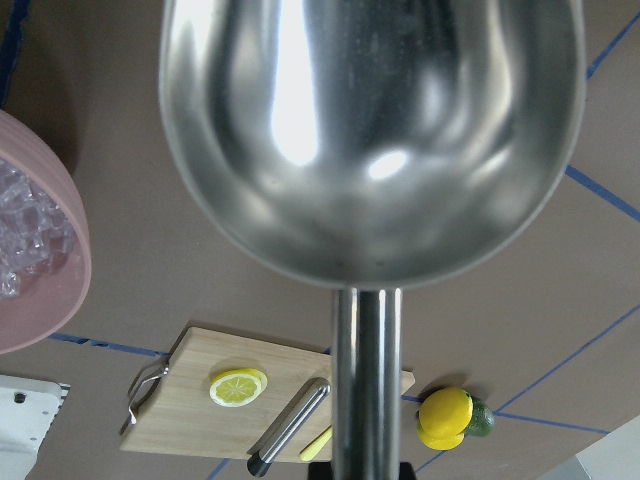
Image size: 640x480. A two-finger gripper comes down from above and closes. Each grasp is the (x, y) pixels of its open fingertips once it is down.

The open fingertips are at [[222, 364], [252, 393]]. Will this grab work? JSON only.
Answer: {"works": true}

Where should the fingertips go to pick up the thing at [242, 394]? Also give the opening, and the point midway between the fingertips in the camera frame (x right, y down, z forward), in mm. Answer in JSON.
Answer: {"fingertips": [[200, 385], [274, 375]], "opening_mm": 87, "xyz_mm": [-98, 167, 546]}

